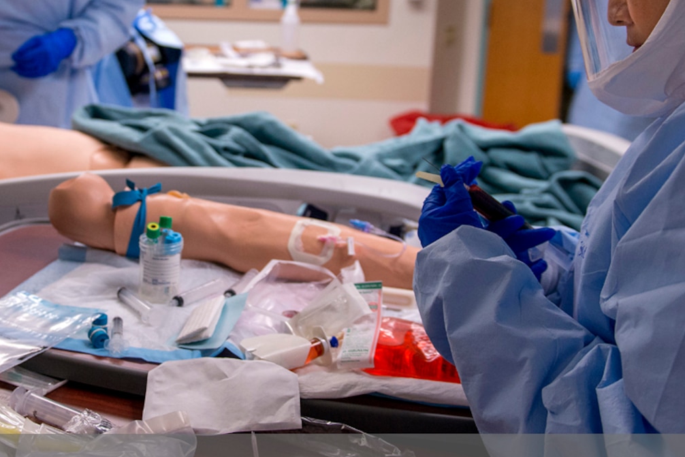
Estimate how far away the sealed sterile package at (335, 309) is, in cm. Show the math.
Edges: (294, 334), (357, 291)
Physical size ≈ 11.2 cm
Size in the image = √((357 − 294)² + (334 − 291)²) = 76 px
Focal length ≈ 850 px
Depth = focal length × physical size / size in the image = 850 × 11.2 / 76 = 125.3 cm
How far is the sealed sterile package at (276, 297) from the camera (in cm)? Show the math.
Edges: (303, 262), (235, 344)
Physical size ≈ 17.2 cm
Size in the image = √((303 − 235)² + (344 − 262)²) = 107 px
Depth = focal length × physical size / size in the image = 850 × 17.2 / 107 = 136.6 cm
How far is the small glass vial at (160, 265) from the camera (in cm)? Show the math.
Edges: (161, 216), (160, 304)
Physical size ≈ 14.0 cm
Size in the image = √((161 − 160)² + (304 − 216)²) = 88 px
Depth = focal length × physical size / size in the image = 850 × 14.0 / 88 = 135.2 cm
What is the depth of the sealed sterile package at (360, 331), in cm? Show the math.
Edges: (368, 282), (352, 369)
Physical size ≈ 11.9 cm
Size in the image = √((368 − 352)² + (369 − 282)²) = 88 px
Depth = focal length × physical size / size in the image = 850 × 11.9 / 88 = 114.9 cm
